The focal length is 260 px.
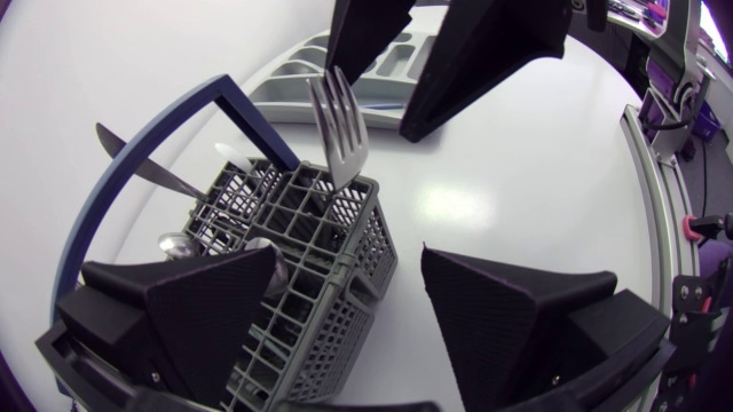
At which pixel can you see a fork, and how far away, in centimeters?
(339, 126), 10.5 centimeters

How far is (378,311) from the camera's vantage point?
0.723 feet

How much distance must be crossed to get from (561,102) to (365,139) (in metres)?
0.390

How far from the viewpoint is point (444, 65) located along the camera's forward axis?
0.248 feet

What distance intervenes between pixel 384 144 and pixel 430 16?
55.2 cm

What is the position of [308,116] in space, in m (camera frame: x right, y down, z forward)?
(-0.074, -0.112, 0.395)

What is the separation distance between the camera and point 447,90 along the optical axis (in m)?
0.086

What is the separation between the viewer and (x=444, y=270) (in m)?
0.081

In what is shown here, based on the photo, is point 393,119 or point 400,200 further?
point 393,119

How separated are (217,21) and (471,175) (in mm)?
724

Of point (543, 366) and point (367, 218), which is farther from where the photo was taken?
point (367, 218)

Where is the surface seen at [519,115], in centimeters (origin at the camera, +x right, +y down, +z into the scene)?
(23.7, -10.4, 31.2)

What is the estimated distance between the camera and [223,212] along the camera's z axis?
0.574 ft

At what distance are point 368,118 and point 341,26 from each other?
8.59 inches

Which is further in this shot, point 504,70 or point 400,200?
point 400,200

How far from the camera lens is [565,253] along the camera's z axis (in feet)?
0.628

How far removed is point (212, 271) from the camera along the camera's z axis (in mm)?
60

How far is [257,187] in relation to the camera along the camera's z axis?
180 millimetres
